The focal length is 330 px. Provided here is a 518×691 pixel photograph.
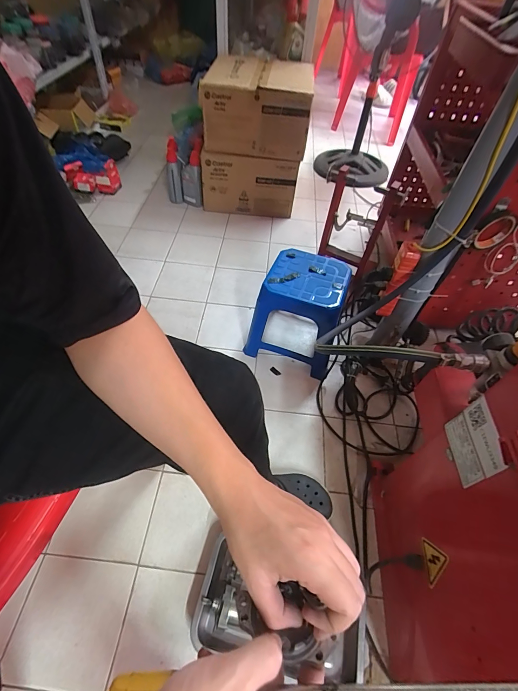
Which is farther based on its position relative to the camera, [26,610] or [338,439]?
[338,439]

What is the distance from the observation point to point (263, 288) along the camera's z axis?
35.45 inches

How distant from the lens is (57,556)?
67.2cm

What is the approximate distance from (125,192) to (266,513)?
6.436 ft

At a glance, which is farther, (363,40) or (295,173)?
(363,40)

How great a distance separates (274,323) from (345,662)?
0.883 meters

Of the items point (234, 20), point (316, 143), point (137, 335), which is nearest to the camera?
point (137, 335)

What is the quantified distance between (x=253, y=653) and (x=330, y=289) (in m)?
0.811

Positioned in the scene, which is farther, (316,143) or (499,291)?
(316,143)

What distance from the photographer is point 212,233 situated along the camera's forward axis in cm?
151.2

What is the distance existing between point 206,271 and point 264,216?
1.622 ft

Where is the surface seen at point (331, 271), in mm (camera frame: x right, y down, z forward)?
(205, -208, 951)

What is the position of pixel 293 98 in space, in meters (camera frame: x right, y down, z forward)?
(0.124, -0.892, 1.247)

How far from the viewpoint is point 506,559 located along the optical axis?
0.765m

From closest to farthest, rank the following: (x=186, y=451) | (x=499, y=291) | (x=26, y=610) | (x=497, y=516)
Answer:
(x=186, y=451), (x=26, y=610), (x=497, y=516), (x=499, y=291)

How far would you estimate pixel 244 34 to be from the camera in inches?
71.49

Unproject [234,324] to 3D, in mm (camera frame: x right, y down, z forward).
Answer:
(-87, -71, 1168)

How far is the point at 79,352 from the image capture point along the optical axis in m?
0.312

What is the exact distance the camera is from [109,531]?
0.709 meters

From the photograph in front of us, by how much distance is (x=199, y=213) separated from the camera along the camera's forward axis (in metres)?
1.599

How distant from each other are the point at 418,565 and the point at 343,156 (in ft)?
6.840

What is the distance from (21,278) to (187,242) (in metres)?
1.298

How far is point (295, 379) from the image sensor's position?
1.011m
